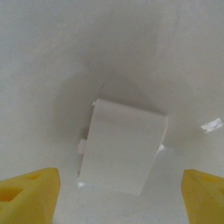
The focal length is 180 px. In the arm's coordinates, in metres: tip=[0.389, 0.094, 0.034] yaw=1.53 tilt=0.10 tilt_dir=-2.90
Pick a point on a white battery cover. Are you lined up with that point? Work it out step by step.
White battery cover: at (121, 147)
Where the gripper would land: (121, 158)
Error right in the picture ≈ 0.000 m
Error up in the picture ≈ 0.008 m
Picture right, in the arm's axes = (cos(yaw), sin(yaw)) = (cos(1.53), sin(1.53)) = (0.041, 0.999)
Picture up, in the arm's axes = (-sin(yaw), cos(yaw)) = (-0.999, 0.041)
Move = error right × picture right + error up × picture up = 0.000 × (0.041, 0.999) + 0.008 × (-0.999, 0.041) = (-0.008, 0.000) m
Goal = tip + move = (0.389, 0.094) + (-0.008, 0.000) = (0.381, 0.094) m
Distance to move = √((-0.008)² + 0.000²) = 0.008 m
Lined up (within 0.02 m)? 0.008 < 0.02, so yes
